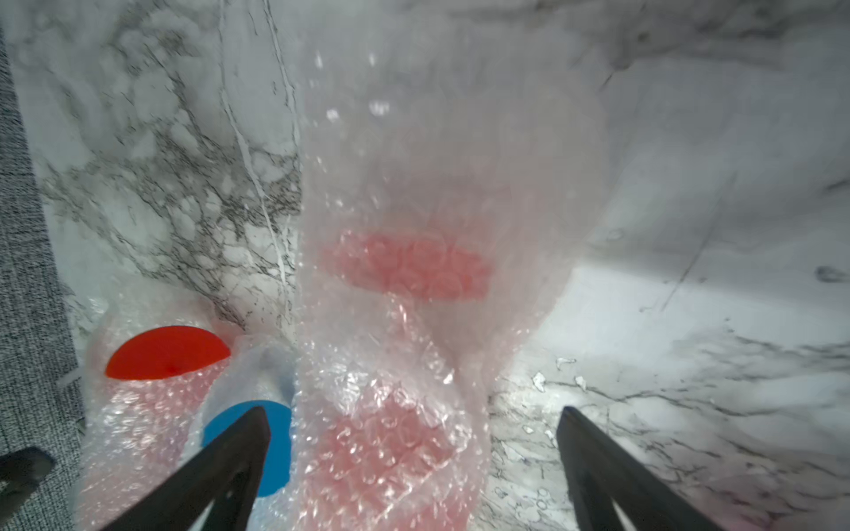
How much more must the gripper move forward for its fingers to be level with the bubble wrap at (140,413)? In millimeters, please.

Still 65 mm.

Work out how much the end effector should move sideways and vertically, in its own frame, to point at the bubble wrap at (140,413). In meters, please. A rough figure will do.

Shift 0.18 m left and 0.08 m down.

